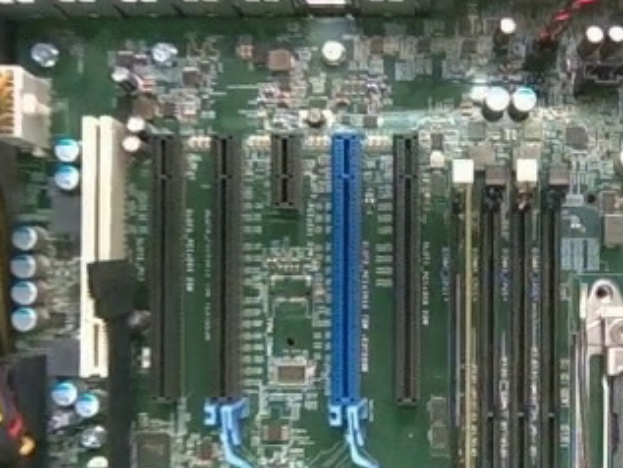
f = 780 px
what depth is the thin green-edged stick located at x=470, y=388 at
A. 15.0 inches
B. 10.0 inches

B

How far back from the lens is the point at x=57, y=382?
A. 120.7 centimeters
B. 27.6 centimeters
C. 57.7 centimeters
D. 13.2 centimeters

B

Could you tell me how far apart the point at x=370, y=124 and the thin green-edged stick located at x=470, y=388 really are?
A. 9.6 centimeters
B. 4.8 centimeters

A

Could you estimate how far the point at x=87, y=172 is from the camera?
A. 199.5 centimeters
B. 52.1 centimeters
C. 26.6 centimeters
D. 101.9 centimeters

C

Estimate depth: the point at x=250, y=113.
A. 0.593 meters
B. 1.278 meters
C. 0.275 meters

C

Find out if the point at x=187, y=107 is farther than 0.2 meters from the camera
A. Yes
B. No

A

